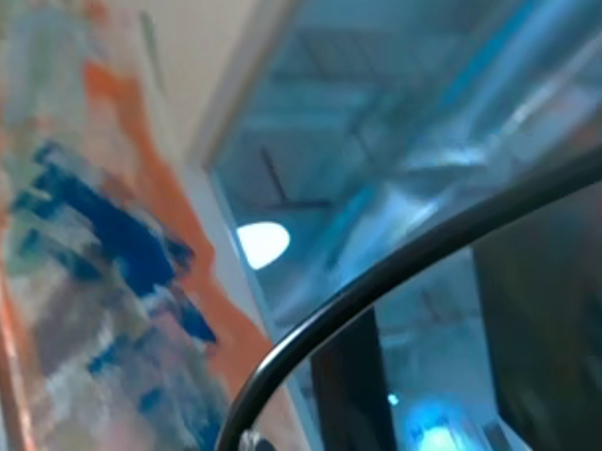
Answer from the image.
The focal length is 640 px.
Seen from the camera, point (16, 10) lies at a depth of 1.47 m.
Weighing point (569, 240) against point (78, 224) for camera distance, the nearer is point (78, 224).
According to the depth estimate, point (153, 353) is 1.11 m from the camera.
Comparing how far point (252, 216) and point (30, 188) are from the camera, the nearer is point (30, 188).
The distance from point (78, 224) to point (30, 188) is 0.12 m.
